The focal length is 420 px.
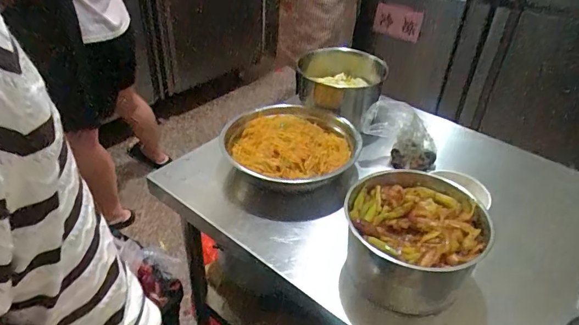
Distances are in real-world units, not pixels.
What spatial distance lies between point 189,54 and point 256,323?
1731mm

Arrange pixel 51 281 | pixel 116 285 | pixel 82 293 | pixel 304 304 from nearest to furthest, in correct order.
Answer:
1. pixel 51 281
2. pixel 82 293
3. pixel 116 285
4. pixel 304 304

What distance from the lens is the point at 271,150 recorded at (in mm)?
763

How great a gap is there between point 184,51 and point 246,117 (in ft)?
5.233

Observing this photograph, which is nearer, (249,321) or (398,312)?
(398,312)

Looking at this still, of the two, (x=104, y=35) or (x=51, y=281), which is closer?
(x=51, y=281)

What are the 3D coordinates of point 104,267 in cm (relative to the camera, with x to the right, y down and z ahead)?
(-12.0, 6.8, 27.3)

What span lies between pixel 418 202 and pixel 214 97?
1.904m

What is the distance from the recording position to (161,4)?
2150 millimetres

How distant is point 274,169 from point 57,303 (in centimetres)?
51.3

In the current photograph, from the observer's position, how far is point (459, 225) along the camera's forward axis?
585 millimetres

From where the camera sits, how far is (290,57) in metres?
2.116

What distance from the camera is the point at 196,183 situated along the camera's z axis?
0.795 meters

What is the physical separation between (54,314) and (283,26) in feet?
6.384

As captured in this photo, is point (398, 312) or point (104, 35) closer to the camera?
point (398, 312)

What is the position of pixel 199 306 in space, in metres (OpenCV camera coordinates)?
(-0.213, 0.340, 1.001)

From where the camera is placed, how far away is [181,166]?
2.688 ft

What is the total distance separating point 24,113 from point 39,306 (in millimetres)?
113

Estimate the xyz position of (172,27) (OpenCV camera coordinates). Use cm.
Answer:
(-61.5, -71.0, 222.6)

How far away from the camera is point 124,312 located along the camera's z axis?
0.980 feet

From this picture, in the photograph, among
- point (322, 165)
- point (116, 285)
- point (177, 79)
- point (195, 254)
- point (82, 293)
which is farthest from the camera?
point (177, 79)

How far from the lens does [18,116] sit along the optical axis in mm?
191

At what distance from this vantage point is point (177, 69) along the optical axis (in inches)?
89.77
